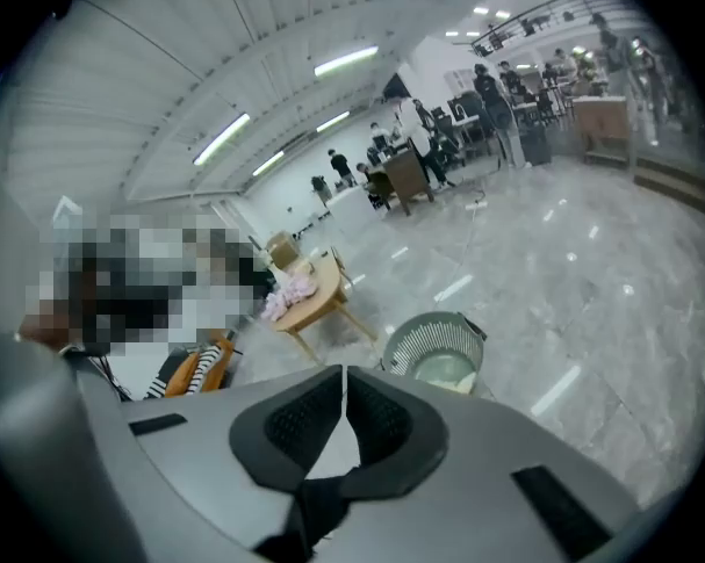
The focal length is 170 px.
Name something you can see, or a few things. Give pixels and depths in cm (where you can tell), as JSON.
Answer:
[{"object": "wooden table", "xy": [324, 294], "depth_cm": 90.0}, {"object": "slatted basket", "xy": [411, 352], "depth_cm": 75.2}, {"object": "pale garment", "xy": [462, 384]}, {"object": "grey floor", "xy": [560, 291]}]

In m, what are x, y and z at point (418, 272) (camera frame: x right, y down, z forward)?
(0.524, -0.074, 1.351)

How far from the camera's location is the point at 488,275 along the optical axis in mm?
948

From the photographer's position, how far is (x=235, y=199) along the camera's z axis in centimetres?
449.3

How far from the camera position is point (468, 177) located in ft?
7.143

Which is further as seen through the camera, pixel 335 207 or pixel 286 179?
pixel 286 179

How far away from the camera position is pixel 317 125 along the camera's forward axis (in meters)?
3.971

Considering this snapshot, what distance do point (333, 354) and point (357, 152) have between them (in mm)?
5283

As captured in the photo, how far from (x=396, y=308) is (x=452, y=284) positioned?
1.330 feet

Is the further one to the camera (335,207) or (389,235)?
(335,207)

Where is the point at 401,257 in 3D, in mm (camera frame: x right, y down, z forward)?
(464, -232, 1640)

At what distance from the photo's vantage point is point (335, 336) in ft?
4.381

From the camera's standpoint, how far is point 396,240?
76.58 inches

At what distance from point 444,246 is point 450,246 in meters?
0.052

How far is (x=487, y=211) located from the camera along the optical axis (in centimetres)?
137.8

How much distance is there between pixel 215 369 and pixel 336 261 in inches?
69.46

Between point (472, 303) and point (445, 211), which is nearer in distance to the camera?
point (472, 303)

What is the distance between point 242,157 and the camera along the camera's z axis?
3.439m
